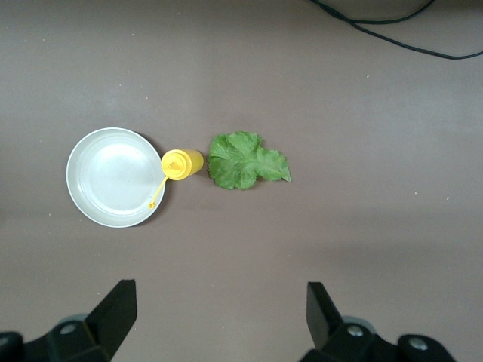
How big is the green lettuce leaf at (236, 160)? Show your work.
Physical span ≈ 14.0 cm
Edges: (208, 165), (280, 154)
Apparent span = √((280 - 208)² + (165 - 154)²) = 73 px
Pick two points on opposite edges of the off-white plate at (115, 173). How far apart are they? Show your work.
Physical span ≈ 19.8 cm
Edges: (115, 127), (115, 227)
Apparent span = 227 - 127 = 100 px
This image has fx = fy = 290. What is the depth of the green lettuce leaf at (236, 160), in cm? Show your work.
Depth = focal length · physical span / apparent span = 290 · 14.0 / 73 = 55.6 cm
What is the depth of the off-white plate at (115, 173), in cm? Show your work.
Depth = focal length · physical span / apparent span = 290 · 19.8 / 100 = 57.4 cm
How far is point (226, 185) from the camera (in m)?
0.574
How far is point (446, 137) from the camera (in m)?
0.560
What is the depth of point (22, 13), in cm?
56.7
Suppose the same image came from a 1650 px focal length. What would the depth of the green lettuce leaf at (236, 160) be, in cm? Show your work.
Depth = focal length · physical span / apparent span = 1650 · 14.0 / 73 = 316.4 cm
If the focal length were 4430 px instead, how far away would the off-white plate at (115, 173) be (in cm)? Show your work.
Depth = focal length · physical span / apparent span = 4430 · 19.8 / 100 = 877.1 cm
